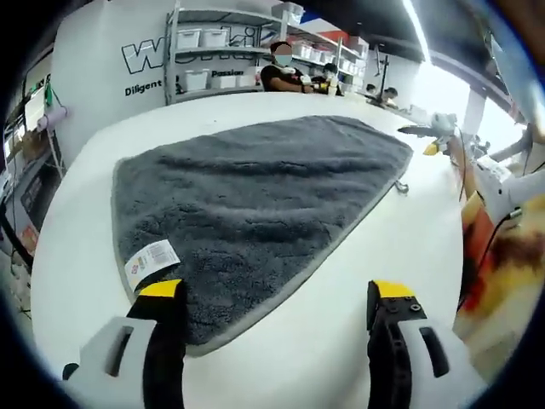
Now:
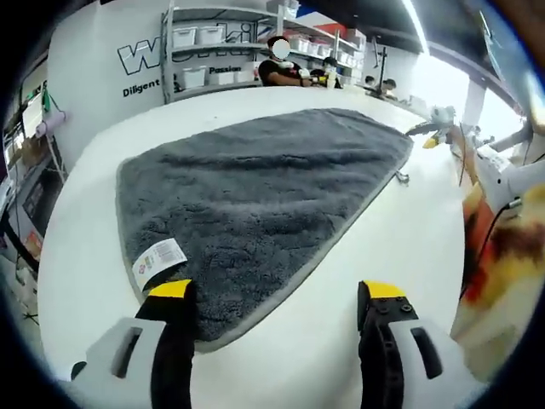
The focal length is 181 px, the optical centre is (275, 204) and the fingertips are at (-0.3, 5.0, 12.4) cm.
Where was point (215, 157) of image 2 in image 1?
[213, 160]
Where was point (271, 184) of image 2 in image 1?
[268, 191]
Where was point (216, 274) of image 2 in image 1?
[208, 278]
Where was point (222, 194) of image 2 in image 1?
[218, 199]
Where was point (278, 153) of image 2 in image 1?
[277, 160]
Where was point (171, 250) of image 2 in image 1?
[164, 252]
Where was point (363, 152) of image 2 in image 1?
[362, 160]
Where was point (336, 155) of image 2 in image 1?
[335, 163]
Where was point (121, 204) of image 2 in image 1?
[116, 204]
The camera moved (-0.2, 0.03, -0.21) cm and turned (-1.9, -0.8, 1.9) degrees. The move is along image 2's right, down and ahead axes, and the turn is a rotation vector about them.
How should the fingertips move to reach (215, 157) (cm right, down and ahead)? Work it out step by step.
In image 1: (213, 160)
Lens distortion: small
Corrected for the turn = (213, 160) rotated by (1.9, 0.8, -1.9) degrees = (214, 156)
Disparity in x = 214 - 215 = -1 px, too small to triangulate
Depth ≈ 24.7 cm
Right of the camera ≈ -8.7 cm
Down from the camera ≈ -6.9 cm
Offset = (right, down, depth) - fingertips = (-8.7, -6.9, 24.7) - (-0.3, 5.0, 12.4) = (-8.4, -11.9, 12.3) cm
Would closing now pinch that exact spot? no
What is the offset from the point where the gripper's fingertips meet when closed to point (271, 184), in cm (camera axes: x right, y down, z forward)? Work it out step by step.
In image 1: (268, 191)
Lens distortion: small
Corrected for the turn = (268, 191) rotated by (1.9, 0.8, -1.9) degrees = (270, 185)
Disparity in x = 270 - 271 = -1 px, too small to triangulate
Depth ≈ 21.2 cm
Right of the camera = (x - centre x) * depth / focal length = (271 - 275) * 21.2 / 181 = -0.5 cm
Down from the camera = (y - centre y) * depth / focal length = (184 - 204) * 21.2 / 181 = -2.3 cm
Offset = (right, down, depth) - fingertips = (-0.5, -2.3, 21.2) - (-0.3, 5.0, 12.4) = (-0.2, -7.3, 8.8) cm
Would closing now pinch that exact spot? no
